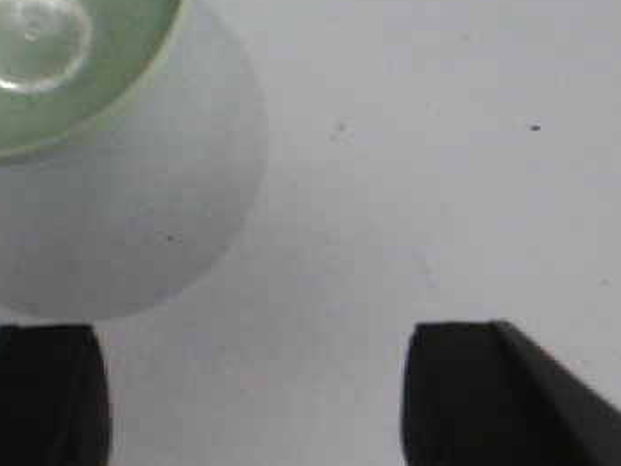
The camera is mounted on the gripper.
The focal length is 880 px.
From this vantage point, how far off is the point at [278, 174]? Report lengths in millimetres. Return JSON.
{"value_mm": 321}

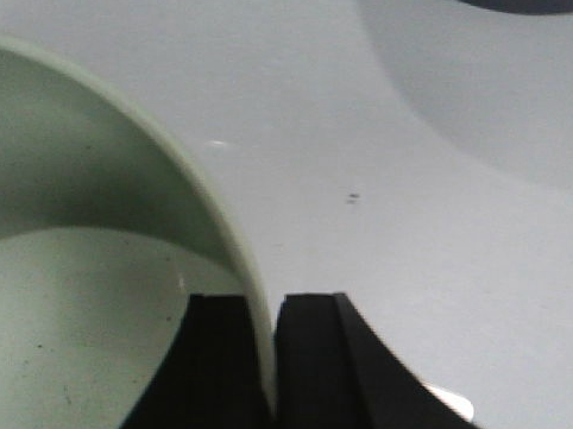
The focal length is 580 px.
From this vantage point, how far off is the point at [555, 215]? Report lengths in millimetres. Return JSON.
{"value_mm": 228}

